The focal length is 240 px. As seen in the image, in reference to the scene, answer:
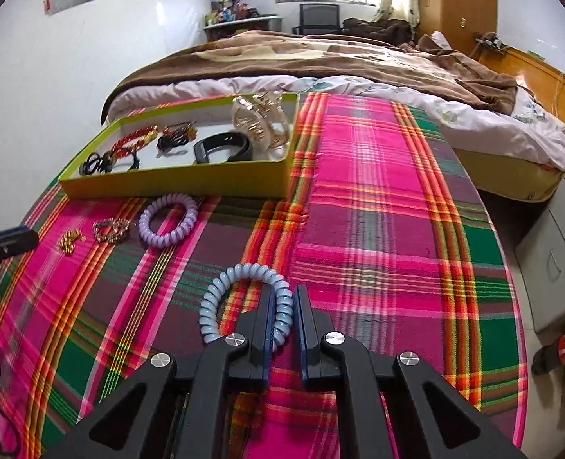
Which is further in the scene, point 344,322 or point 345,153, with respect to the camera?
point 345,153

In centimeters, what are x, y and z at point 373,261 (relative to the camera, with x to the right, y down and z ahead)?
(5.7, 2.0, 14.2)

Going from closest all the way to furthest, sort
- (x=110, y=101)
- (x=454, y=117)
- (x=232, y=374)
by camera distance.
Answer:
(x=232, y=374)
(x=454, y=117)
(x=110, y=101)

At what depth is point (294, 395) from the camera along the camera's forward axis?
0.10 m

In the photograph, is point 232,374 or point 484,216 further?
point 484,216

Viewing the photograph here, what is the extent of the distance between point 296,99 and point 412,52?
1742mm

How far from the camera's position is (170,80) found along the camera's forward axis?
0.62 metres

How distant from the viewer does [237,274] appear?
13.5 cm

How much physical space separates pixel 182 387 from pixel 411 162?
0.809 ft

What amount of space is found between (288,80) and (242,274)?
59.9cm

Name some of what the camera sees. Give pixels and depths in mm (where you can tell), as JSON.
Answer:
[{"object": "plaid worktop", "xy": [381, 220], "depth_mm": 163}, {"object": "yellow-green tray", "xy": [174, 182], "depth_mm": 178}, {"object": "pale blue coil tie", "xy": [244, 298]}]

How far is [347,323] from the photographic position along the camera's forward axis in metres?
0.12

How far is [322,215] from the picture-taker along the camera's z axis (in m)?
0.17

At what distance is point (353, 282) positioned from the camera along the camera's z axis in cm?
13.4

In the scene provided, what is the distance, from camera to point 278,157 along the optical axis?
0.705 feet

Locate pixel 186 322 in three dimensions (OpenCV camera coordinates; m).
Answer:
(-0.055, 0.053, 0.123)

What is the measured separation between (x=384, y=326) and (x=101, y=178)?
258 millimetres

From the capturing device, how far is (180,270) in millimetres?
146
